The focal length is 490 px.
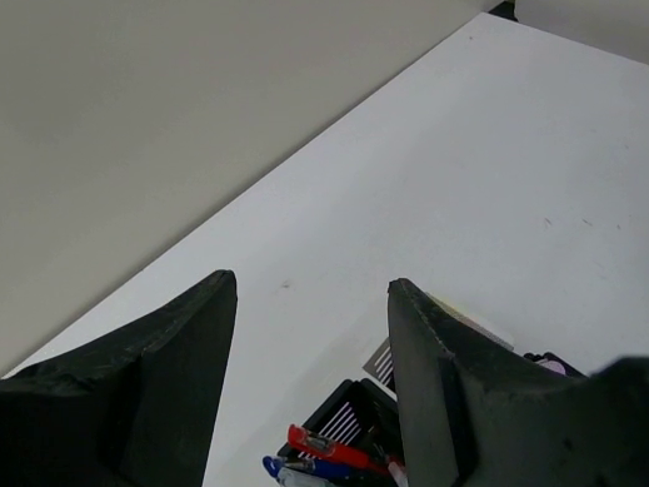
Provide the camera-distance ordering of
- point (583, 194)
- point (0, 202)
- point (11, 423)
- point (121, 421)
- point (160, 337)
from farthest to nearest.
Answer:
point (583, 194) → point (0, 202) → point (160, 337) → point (121, 421) → point (11, 423)

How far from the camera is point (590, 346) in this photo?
421mm

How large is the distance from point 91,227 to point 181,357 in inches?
17.52

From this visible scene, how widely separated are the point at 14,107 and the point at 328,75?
0.344 m

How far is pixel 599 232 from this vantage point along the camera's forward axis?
0.484m

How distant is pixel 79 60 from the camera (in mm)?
396

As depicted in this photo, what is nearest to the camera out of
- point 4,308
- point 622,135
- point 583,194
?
point 4,308

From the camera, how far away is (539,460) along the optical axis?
0.050 meters

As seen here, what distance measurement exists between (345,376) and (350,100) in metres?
0.373

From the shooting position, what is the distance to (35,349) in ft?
1.734

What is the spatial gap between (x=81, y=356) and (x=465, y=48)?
728mm

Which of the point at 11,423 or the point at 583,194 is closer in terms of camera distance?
the point at 11,423

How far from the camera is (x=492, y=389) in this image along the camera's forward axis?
0.063 m

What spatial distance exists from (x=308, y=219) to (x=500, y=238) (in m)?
0.210

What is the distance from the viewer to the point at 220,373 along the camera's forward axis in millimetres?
133

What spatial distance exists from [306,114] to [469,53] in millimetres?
266

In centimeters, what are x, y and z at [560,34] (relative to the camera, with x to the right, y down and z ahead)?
(36.4, -32.2, 73.9)

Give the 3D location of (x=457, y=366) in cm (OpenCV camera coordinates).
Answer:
(2.1, 2.0, 7.9)

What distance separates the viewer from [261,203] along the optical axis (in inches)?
23.30

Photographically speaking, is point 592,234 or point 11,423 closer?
point 11,423

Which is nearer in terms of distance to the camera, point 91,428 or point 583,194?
point 91,428

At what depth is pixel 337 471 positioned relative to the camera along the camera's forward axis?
32.4 centimetres

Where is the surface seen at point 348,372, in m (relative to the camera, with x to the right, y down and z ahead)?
(0.022, 0.117, 0.449)
